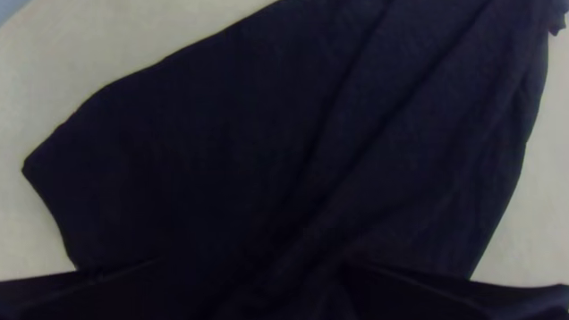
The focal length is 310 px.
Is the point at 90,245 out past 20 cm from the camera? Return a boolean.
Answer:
False
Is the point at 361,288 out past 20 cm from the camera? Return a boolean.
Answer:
False
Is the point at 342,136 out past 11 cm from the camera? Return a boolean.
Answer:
True
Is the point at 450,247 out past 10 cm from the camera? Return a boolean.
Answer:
True
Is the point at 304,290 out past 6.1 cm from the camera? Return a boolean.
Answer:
True
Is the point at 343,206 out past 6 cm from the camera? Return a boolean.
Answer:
True
